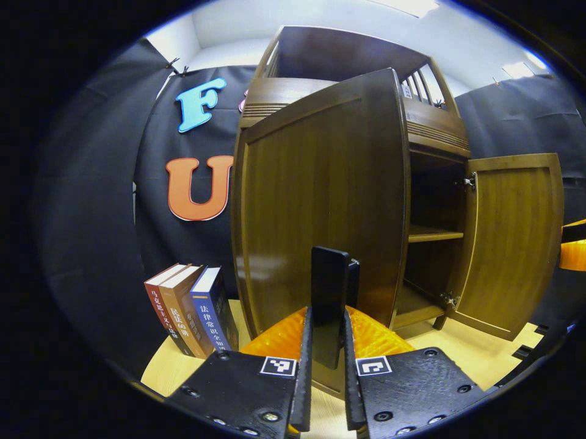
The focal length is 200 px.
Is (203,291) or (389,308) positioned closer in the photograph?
(389,308)

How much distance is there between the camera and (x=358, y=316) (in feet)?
0.351

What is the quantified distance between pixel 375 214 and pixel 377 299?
7.7 cm

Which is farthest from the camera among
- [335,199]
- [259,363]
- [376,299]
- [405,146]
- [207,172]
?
[207,172]

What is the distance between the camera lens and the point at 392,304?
12.1cm

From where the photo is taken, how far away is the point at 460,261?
1.220ft

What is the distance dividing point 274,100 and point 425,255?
0.675 m

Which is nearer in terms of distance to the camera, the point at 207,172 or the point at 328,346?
the point at 328,346

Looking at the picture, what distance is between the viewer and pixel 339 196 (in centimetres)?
15.6

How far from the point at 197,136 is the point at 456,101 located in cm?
164.8

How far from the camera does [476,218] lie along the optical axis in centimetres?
32.5

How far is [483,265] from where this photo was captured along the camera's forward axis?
0.293 m

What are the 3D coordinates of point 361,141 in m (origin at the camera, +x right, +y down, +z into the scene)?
(0.051, -0.071, 0.135)

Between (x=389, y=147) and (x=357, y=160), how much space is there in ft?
0.098

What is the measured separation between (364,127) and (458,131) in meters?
0.466

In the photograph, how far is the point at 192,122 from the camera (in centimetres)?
72.8

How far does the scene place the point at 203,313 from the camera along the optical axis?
0.324m

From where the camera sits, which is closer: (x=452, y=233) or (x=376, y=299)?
(x=376, y=299)

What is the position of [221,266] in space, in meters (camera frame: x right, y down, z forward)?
(-0.320, 0.230, 0.801)

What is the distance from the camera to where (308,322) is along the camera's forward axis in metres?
0.108

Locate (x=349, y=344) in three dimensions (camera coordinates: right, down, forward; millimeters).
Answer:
(25, 72, 76)

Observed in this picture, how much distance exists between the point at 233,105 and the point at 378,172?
2.998 ft

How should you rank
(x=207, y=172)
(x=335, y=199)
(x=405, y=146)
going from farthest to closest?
(x=207, y=172) → (x=335, y=199) → (x=405, y=146)
